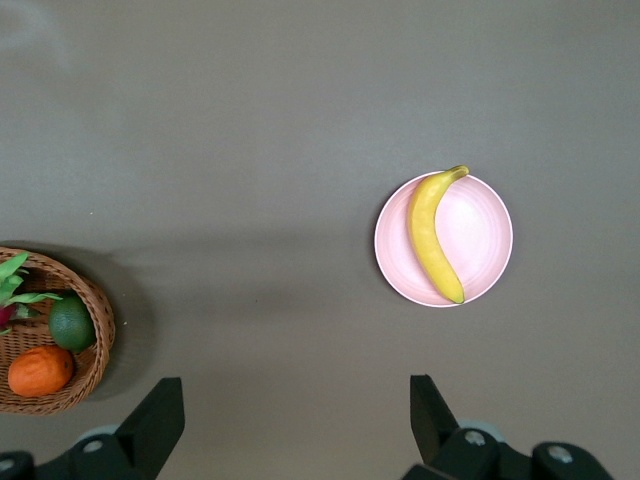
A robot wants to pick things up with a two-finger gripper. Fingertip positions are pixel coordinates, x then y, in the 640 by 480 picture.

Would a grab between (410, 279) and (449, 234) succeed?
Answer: Yes

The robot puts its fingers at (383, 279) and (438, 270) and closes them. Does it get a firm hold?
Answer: No

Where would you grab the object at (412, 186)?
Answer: [[426, 309], [453, 261]]

